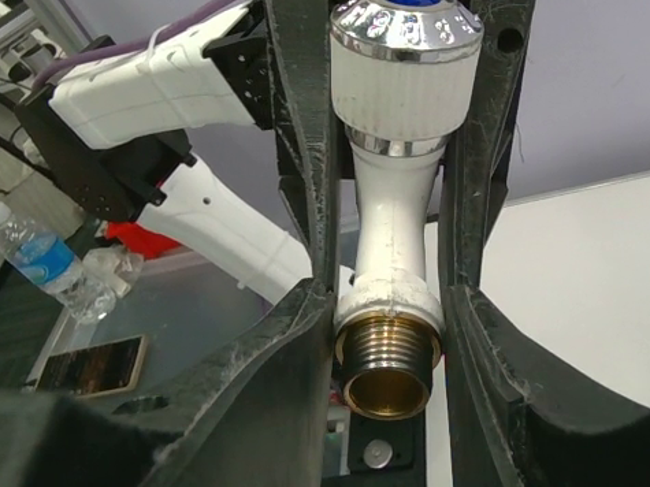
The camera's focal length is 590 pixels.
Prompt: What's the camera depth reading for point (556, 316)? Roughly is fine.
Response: Roughly 0.63 m from the viewpoint.

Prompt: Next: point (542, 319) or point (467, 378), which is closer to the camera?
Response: Point (467, 378), I think.

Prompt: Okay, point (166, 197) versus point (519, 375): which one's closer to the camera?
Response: Point (519, 375).

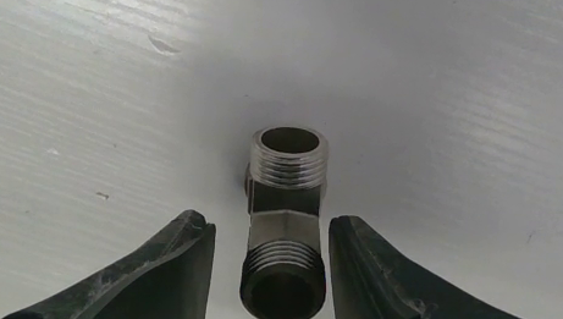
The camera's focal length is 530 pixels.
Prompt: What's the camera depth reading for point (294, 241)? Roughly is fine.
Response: Roughly 0.13 m from the viewpoint.

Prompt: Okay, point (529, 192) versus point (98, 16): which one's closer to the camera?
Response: Point (98, 16).

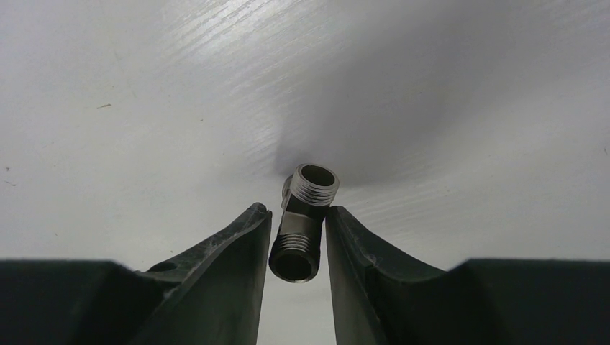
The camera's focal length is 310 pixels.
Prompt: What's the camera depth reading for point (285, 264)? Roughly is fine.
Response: Roughly 0.12 m from the viewpoint.

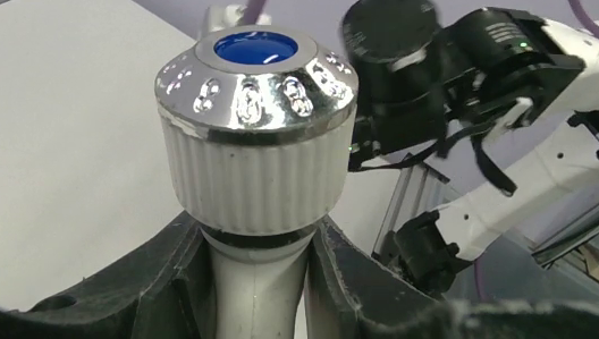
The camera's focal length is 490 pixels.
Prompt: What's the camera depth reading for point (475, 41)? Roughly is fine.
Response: Roughly 0.32 m from the viewpoint.

